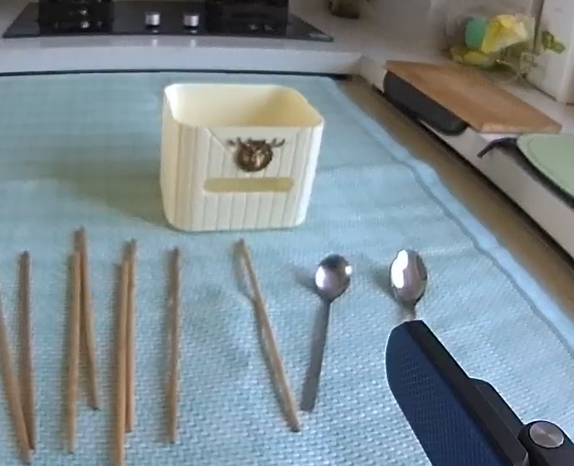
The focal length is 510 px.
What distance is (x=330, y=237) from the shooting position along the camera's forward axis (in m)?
0.581

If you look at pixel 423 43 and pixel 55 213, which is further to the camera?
pixel 423 43

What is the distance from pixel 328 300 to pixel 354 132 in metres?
0.433

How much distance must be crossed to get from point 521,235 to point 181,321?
1.552ft

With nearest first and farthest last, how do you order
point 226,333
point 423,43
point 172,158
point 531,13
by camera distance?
point 226,333 < point 172,158 < point 531,13 < point 423,43

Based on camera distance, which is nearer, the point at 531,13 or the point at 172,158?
the point at 172,158

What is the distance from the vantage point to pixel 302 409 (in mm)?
379

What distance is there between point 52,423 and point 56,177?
0.366 meters

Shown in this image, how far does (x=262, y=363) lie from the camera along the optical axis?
1.347ft

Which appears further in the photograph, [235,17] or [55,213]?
[235,17]

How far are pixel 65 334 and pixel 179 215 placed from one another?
0.188 metres

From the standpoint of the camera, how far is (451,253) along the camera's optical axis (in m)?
0.590

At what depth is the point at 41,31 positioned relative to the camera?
95.0 cm

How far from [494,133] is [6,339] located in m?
0.725

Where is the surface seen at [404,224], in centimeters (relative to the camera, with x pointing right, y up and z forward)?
(14.8, 0.8, 62.9)

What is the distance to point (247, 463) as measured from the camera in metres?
0.328

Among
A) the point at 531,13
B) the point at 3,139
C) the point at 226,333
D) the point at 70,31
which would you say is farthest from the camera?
the point at 531,13

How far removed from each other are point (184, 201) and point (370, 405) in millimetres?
277

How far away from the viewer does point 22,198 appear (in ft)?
1.774

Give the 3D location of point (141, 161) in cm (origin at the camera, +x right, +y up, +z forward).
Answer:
(-19.3, 9.5, 66.1)

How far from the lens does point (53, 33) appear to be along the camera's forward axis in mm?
939

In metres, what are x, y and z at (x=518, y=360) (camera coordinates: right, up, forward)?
(0.230, -0.125, 0.455)

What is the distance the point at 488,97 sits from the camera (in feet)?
2.859
